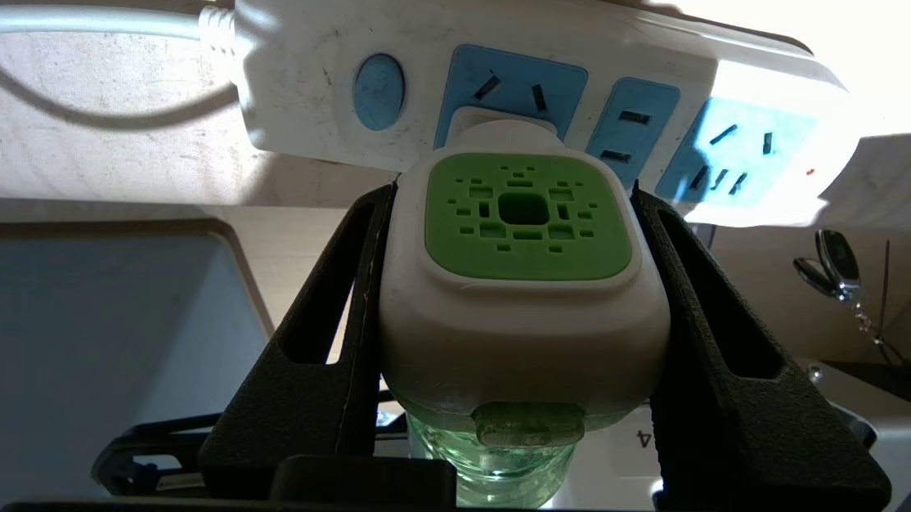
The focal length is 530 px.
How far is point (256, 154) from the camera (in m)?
0.18
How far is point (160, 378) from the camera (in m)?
0.97
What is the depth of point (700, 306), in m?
0.08
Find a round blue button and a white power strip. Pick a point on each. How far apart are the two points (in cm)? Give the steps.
Round blue button: pixel (378, 92), depth ≈ 13.7 cm
White power strip: pixel (319, 21), depth ≈ 12.5 cm
Offset in the image plane ≈ 1.8 cm
Depth offset = 13.7 − 12.5 = 1.2 cm
Distance = √(offset in the image plane² + depth offset²) = √(1.8² + 1.2²) = 2.2 cm
